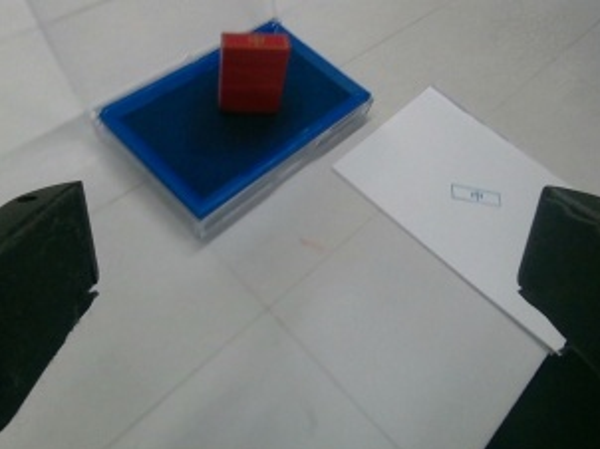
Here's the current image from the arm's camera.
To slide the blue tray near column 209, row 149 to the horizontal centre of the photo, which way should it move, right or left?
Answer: right
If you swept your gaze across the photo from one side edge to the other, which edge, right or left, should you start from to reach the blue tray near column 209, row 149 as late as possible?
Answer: right
